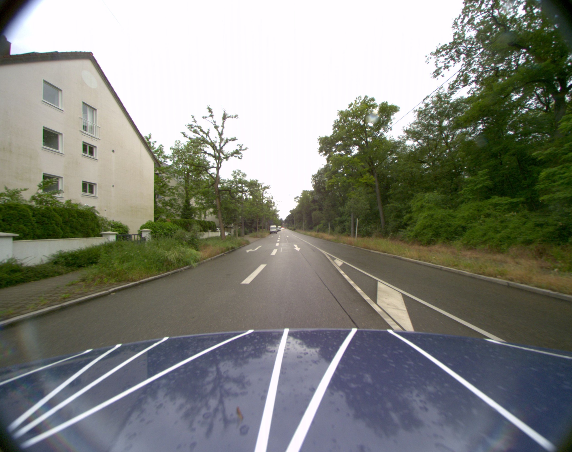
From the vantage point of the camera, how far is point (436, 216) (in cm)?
1544

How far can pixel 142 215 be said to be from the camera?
59.7ft

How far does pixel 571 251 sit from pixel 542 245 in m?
0.84

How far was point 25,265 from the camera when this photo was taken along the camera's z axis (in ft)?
22.1

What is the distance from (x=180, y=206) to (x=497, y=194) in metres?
34.0

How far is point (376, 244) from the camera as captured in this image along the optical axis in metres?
13.3

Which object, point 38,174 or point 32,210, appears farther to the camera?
point 38,174

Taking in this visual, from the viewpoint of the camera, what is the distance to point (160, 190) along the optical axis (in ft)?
79.8

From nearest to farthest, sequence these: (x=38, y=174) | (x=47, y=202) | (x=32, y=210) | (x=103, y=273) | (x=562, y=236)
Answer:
(x=103, y=273)
(x=32, y=210)
(x=47, y=202)
(x=562, y=236)
(x=38, y=174)

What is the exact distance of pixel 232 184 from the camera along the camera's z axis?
650 inches

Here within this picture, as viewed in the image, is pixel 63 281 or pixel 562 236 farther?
pixel 562 236

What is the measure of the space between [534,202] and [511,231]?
36.5 feet

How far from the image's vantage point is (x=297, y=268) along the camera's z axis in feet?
26.7

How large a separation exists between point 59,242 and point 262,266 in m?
8.16

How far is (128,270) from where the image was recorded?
6.05 metres

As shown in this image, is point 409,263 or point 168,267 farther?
point 409,263

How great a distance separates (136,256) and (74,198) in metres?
10.5

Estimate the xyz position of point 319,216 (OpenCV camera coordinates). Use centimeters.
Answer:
(590, -221, 3696)

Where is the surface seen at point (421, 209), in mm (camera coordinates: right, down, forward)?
(11982, -1672, 17894)

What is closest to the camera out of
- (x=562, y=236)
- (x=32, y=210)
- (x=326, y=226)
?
(x=32, y=210)

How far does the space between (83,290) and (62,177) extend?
38.7 feet

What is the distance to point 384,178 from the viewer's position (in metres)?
33.4

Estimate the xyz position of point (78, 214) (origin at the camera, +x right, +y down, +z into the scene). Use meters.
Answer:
(-9.21, -0.59, 8.88)
